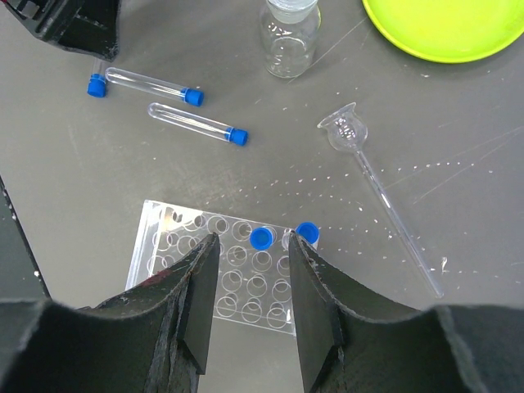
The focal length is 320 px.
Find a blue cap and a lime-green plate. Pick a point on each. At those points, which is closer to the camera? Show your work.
Blue cap: at (260, 237), depth ≈ 18.5 cm
Lime-green plate: at (437, 30), depth ≈ 27.2 cm
Compare the depths: 18.5 < 27.2
Answer: blue cap
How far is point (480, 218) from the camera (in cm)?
26.5
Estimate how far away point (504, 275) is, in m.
0.26
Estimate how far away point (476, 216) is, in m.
0.27
